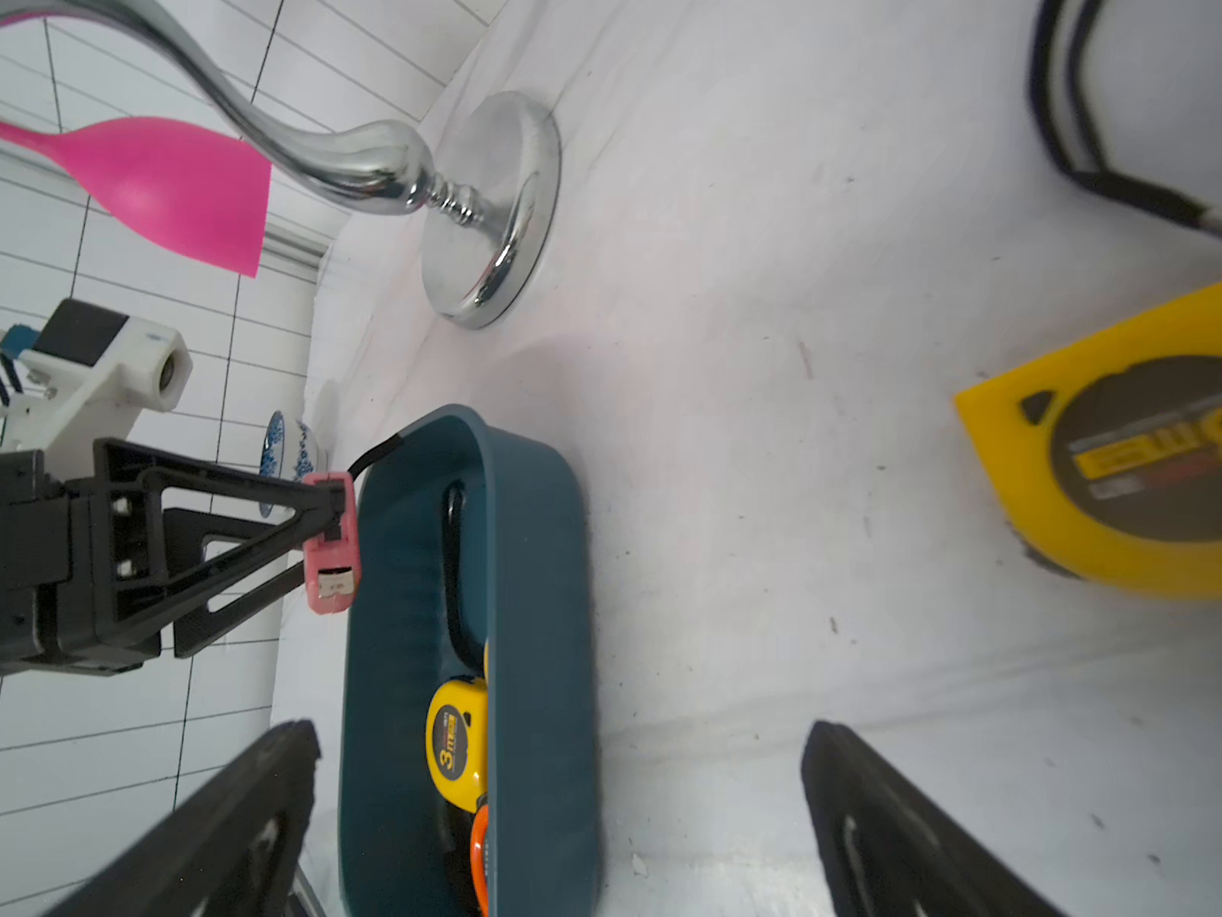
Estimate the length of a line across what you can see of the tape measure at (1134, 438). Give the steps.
Actual span: about 5.3 cm
Opposite edges: (1134, 319), (1134, 590)
Span in the image = 590 - 319 = 271 px
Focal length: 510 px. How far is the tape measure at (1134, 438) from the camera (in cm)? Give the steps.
Distance = focal length * actual span / span in the image = 510 * 5.3 / 271 = 10.0 cm
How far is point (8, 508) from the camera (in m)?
0.157
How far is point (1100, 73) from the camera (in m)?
0.135
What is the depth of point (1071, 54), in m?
0.138
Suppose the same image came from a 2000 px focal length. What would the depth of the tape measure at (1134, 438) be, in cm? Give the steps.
Distance = focal length * actual span / span in the image = 2000 * 5.3 / 271 = 39.1 cm
